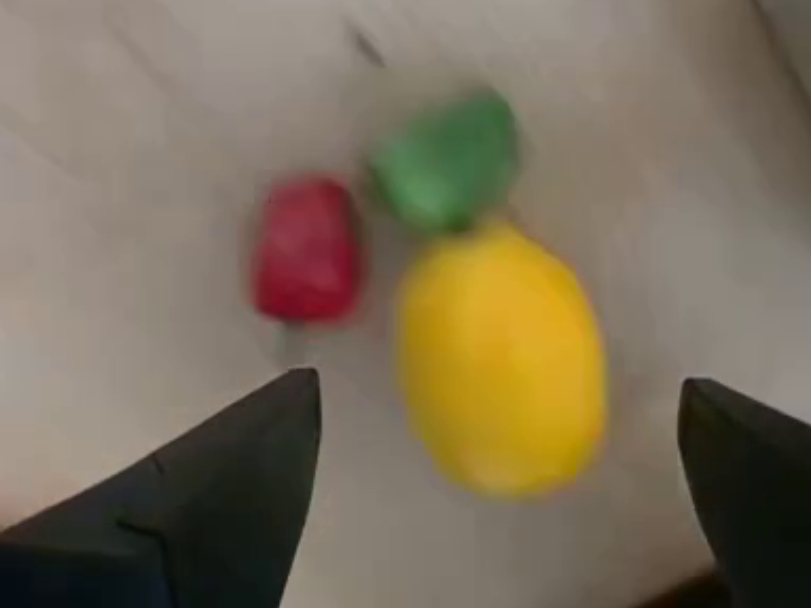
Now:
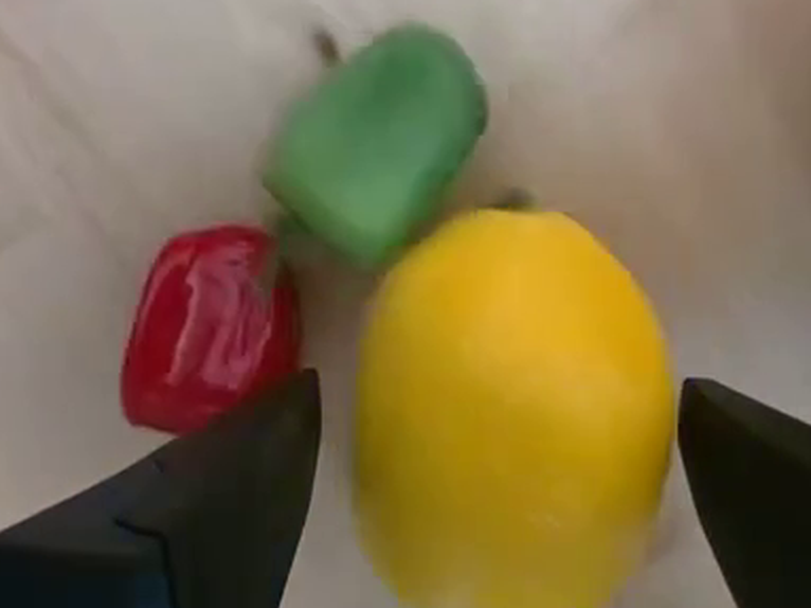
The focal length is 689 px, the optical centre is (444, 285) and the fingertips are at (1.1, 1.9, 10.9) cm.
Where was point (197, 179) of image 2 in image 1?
[280, 133]
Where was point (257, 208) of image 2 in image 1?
[334, 162]
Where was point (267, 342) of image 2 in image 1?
[347, 257]
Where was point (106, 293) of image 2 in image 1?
[222, 213]
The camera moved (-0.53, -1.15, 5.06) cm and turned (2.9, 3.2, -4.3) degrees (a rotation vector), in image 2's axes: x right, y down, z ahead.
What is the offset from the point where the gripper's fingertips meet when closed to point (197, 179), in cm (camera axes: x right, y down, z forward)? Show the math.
In image 1: (280, 133)
Lens distortion: small
Corrected for the turn = (280, 133) rotated by (-2.9, -3.2, 4.3) degrees = (251, 154)
Parallax in x = 251 − 197 = 54 px
Pixels from centre = 251 − 444 = -193 px
Depth = (focal length × move right − pixels from centre × move ahead) / parallax = (689 × (-0.53) − (-193) × 5.06) / 54 = (-365.17 − (-976.58)) / 54 = 611.41 / 54 = 11.3 cm
Right of the camera = (x − centre x) × depth / focal length = (197 − 444) × 11.3 / 689 = -4.1 cm
Down from the camera = (y − centre y) × depth / focal length = (179 − 285) × 11.3 / 689 = -1.7 cm
Offset = (right, down, depth) − fingertips = (-4.1, -1.7, 11.3) − (1.1, 1.9, 10.9) = (-5.2, -3.6, 0.4) cm
Between the fingers? no
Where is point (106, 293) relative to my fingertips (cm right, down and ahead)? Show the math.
In image 1: (222, 213)
Lens distortion: small
Corrected for the turn = (222, 213) rotated by (-2.9, -3.2, 4.3) degrees = (185, 229)
Parallax in x = 185 − 106 = 79 px
Pixels from centre = 185 − 444 = -259 px
Depth = (focal length × move right − pixels from centre × move ahead) / parallax = (689 × (-0.53) − (-259) × 5.06) / 79 = (-365.17 − (-1310.54)) / 79 = 945.37 / 79 = 12.0 cm
Right of the camera = (x − centre x) × depth / focal length = (106 − 444) × 12.0 / 689 = -5.9 cm
Down from the camera = (y − centre y) × depth / focal length = (293 − 285) × 12.0 / 689 = 0.1 cm
Offset = (right, down, depth) − fingertips = (-5.9, 0.1, 12.0) − (1.1, 1.9, 10.9) = (-7.0, -1.8, 1.1) cm
Between the fingers? no
